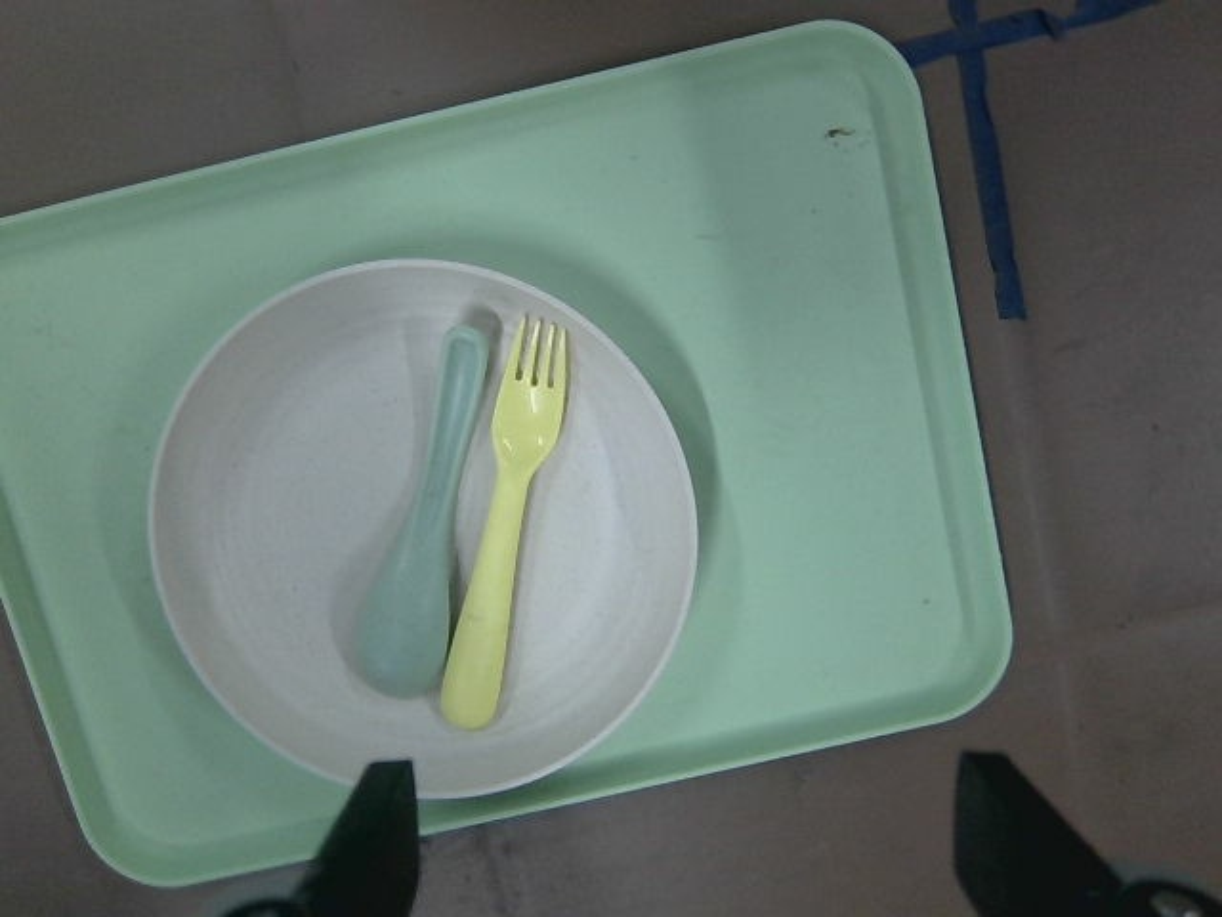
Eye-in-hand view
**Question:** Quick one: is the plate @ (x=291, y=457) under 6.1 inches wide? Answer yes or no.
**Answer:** no

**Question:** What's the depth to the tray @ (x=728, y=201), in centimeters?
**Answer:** approx. 31.9 centimeters

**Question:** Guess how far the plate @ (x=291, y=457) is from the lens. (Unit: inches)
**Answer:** approx. 12.8 inches

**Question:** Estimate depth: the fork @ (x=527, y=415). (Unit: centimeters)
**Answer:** approx. 31.9 centimeters

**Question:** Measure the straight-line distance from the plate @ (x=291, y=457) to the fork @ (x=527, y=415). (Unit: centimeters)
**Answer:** approx. 8.9 centimeters

